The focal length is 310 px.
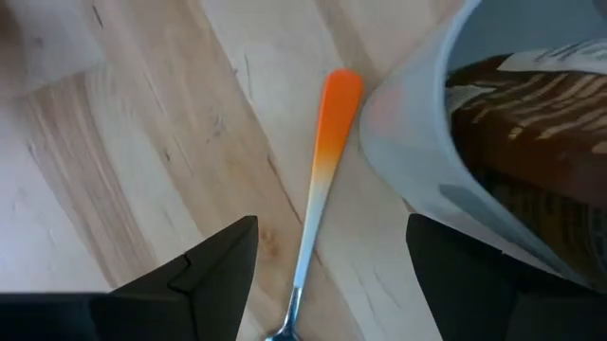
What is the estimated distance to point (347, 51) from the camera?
0.125 meters

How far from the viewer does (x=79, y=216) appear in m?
0.122

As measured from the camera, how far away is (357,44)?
0.125 meters

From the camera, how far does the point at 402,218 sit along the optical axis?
5.37 inches

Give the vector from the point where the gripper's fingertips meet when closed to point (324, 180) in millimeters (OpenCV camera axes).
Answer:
(-2, -16, 20)

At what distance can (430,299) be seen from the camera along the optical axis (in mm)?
91

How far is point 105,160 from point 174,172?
27 mm

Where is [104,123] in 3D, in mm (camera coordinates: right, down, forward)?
(-79, -20, 119)

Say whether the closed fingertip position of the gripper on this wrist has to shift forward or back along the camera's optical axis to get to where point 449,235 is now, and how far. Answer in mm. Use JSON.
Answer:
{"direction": "back", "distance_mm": 24}

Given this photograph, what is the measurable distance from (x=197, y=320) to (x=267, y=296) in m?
0.078

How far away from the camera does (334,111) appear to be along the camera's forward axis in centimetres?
12.4

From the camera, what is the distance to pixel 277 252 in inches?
5.21

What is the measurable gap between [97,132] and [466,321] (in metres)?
0.139

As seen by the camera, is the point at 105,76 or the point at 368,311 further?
the point at 368,311

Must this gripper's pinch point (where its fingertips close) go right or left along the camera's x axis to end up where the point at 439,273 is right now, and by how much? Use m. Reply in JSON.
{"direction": "right", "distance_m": 0.027}

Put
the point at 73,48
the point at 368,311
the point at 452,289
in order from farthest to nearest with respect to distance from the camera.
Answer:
1. the point at 368,311
2. the point at 73,48
3. the point at 452,289

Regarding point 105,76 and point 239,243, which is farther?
point 105,76

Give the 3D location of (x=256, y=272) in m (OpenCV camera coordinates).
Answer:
(-0.021, 0.043, 0.133)

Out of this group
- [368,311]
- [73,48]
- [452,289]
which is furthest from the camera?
[368,311]

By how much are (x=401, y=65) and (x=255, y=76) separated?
59 mm

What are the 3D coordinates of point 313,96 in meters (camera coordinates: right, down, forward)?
(0.003, -0.032, 0.126)

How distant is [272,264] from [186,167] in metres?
0.055

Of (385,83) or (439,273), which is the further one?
(385,83)

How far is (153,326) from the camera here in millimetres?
46

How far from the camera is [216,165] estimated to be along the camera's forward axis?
125 millimetres

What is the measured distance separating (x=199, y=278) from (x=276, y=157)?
0.071 meters

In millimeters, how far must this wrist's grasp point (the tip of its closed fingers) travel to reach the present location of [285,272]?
39
